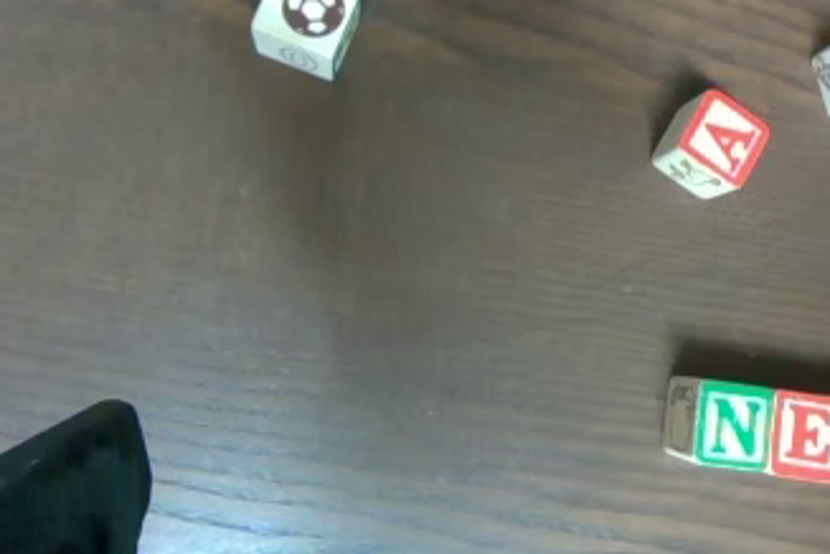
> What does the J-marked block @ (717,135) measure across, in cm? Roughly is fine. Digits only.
4
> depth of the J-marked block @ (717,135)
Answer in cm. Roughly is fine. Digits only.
32
